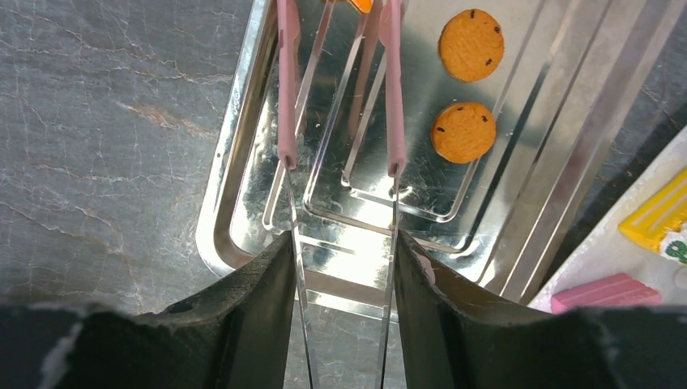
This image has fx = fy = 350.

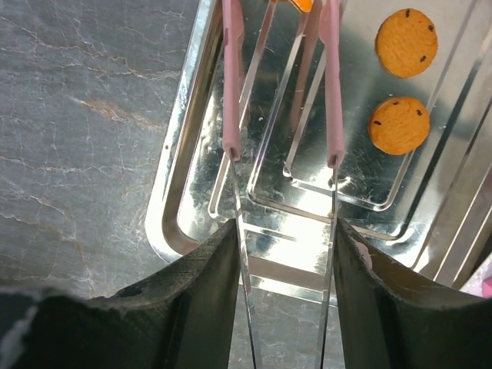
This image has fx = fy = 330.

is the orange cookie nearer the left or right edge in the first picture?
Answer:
right
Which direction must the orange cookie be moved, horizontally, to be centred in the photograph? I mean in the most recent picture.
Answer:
left
